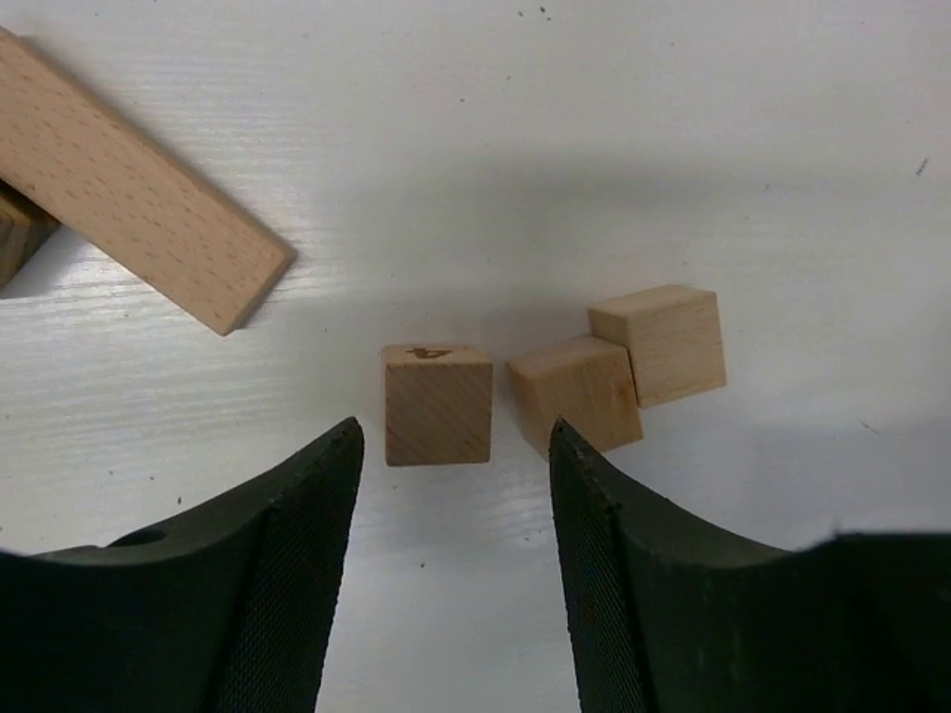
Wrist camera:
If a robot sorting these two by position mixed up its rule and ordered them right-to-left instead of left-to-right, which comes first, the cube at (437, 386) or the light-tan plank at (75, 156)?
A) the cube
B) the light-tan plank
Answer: A
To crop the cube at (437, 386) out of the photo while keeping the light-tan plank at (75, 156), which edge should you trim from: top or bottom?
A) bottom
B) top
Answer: A
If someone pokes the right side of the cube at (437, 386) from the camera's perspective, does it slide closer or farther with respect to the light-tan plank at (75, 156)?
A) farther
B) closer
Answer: B
